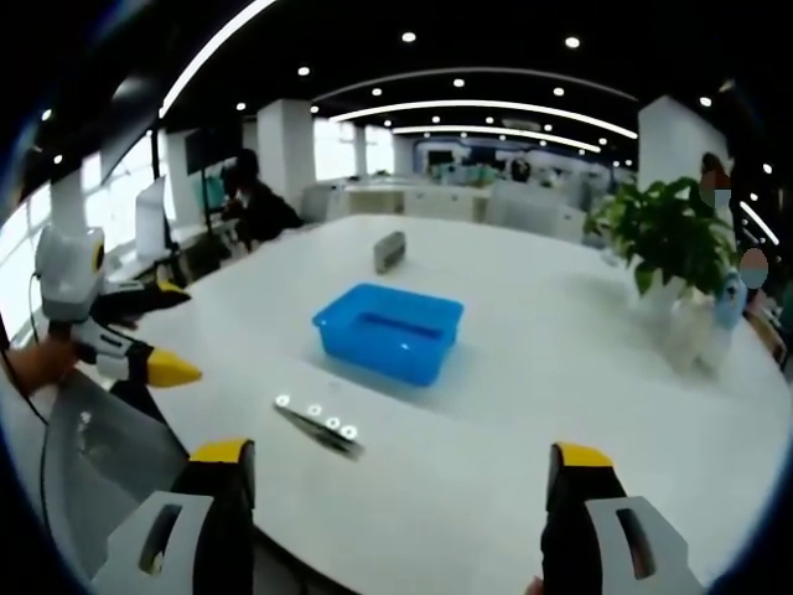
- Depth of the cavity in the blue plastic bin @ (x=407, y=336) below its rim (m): 0.051
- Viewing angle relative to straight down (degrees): 62
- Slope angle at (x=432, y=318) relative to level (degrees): 81
